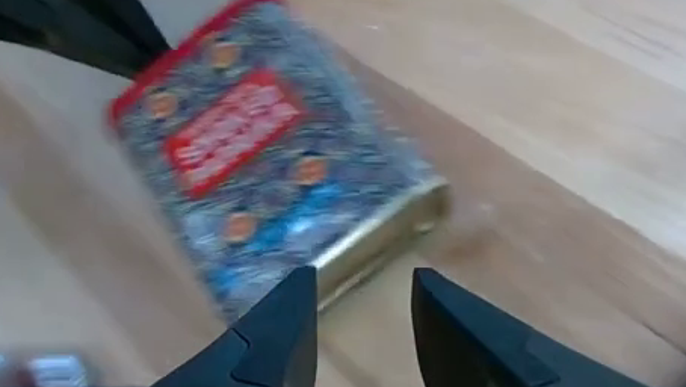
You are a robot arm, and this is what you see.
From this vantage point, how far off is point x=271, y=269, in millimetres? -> That's 117 millimetres.
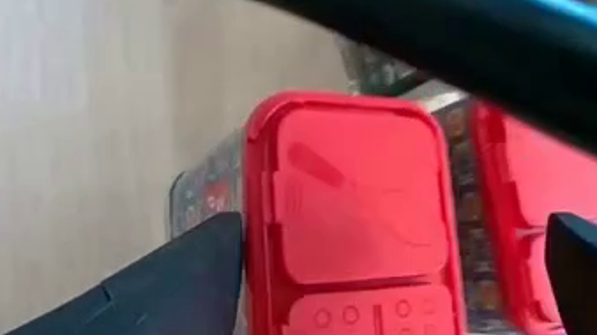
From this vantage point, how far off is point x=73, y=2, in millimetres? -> That's 182 millimetres.
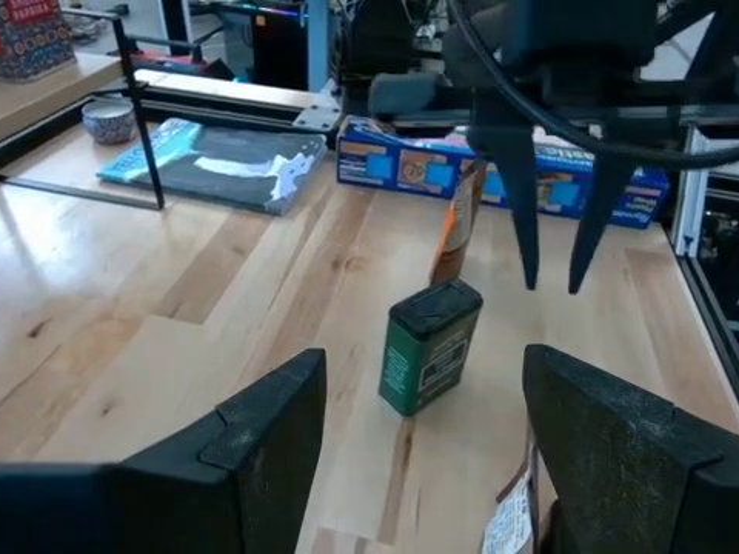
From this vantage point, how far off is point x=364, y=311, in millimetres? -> That's 414 millimetres.
